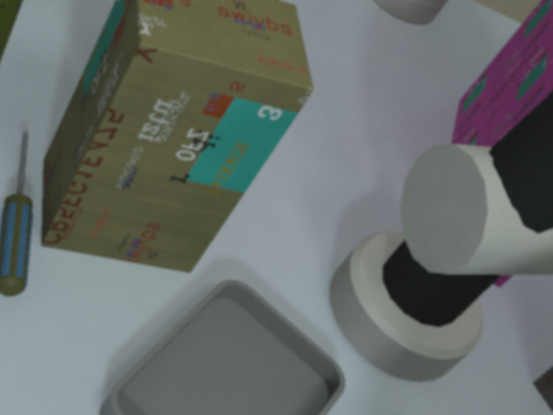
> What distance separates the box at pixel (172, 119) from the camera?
~517 mm
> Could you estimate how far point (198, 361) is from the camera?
~579 mm
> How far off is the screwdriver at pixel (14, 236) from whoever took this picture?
~558 mm
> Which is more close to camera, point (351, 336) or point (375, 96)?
point (351, 336)
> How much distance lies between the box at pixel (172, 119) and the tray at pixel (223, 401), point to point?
~160 mm
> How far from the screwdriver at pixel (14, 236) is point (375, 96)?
~356 mm
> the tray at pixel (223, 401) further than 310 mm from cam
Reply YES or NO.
YES
